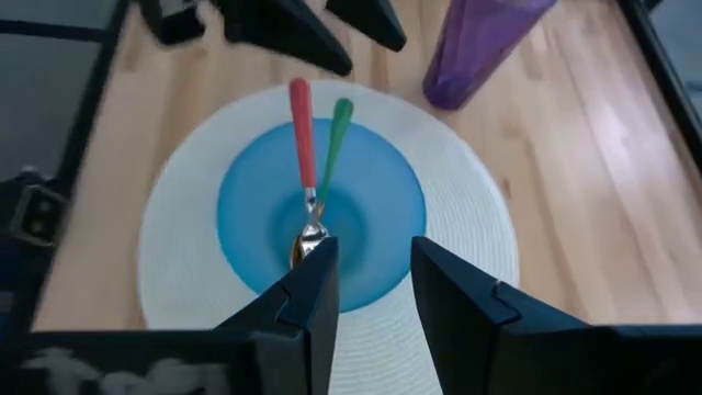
Given 0.3 m, is the surface at (302, 65) nearer the camera than that?
Answer: Nope
What's the depth of the surface at (171, 119) in this frame? (in meters)
Answer: 0.380 m
Compute the depth of the surface at (165, 368) in camera coordinates. (in meters)
Answer: 0.035 m
How far does the surface at (46, 251) sit from the surface at (302, 65)? (in meters)
Answer: 0.319 m
What's the z-distance of the surface at (35, 295) from the camera? (in meters)
Answer: 0.296 m
How far back from the lens is the surface at (135, 61)? (in meters)
Answer: 0.404 m
In this picture, how far from the camera is the surface at (46, 251)? (in meters)
Answer: 0.307 m
